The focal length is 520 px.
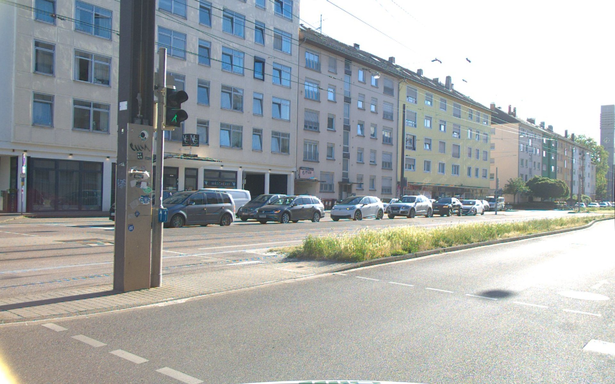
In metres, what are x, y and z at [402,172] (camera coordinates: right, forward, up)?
(9.77, 56.40, 1.69)

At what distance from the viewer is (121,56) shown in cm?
744

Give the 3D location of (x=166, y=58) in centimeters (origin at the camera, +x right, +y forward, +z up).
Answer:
(-221, 783, 188)

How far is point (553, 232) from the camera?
2220 cm

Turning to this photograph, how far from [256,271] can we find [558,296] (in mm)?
5063

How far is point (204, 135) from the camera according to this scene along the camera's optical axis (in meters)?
38.5

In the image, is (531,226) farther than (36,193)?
No

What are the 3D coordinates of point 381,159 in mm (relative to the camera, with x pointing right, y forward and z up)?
(7904, 59132, 3250)

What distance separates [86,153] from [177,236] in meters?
18.3

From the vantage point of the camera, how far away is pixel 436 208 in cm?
4279

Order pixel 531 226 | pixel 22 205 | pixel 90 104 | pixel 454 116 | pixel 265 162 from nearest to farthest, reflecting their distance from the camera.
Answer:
pixel 531 226 < pixel 22 205 < pixel 90 104 < pixel 265 162 < pixel 454 116

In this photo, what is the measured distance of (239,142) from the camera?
41.6 m

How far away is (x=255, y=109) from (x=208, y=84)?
17.2 feet

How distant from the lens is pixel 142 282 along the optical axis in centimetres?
744

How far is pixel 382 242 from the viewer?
40.2 feet

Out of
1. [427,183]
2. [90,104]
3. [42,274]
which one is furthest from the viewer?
[427,183]

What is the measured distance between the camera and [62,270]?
9030 mm

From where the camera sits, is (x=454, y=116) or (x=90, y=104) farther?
(x=454, y=116)

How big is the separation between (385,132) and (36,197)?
3930 cm

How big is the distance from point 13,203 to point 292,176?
2358 cm

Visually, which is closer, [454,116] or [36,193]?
[36,193]

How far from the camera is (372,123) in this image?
5748cm

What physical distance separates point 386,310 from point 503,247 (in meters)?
9.65
